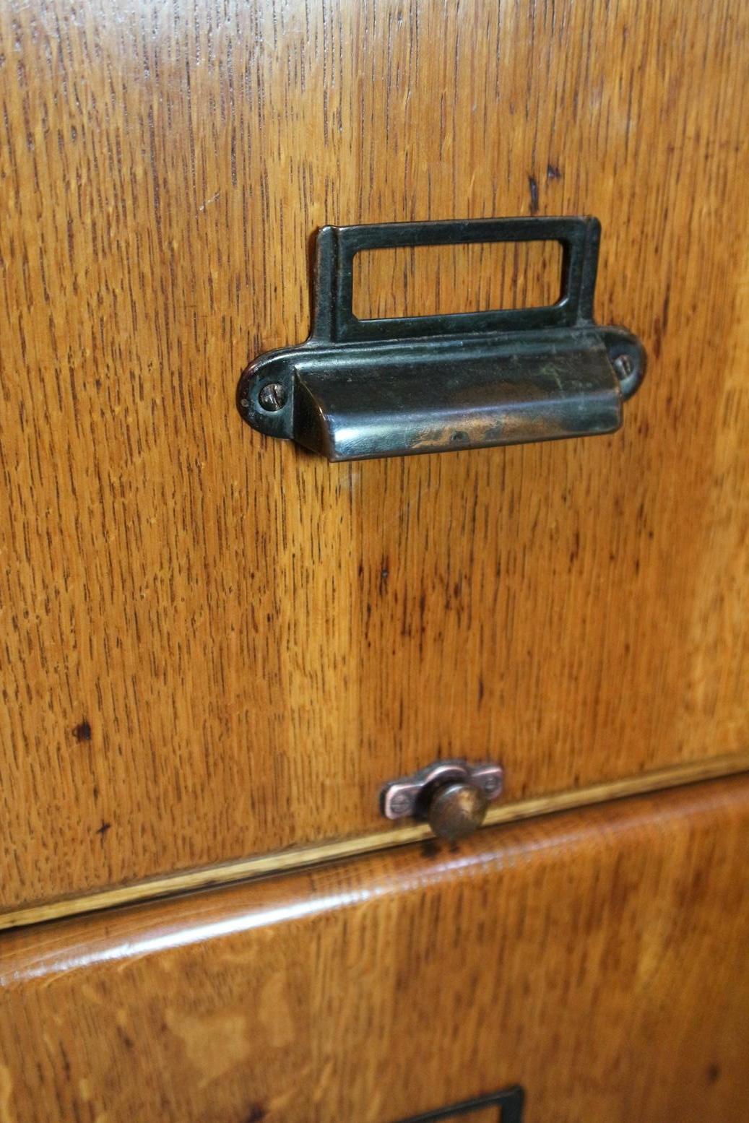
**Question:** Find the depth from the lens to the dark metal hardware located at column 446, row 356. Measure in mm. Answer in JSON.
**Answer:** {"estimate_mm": 396}

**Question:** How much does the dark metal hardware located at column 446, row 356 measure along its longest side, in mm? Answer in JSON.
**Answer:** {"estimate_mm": 98}

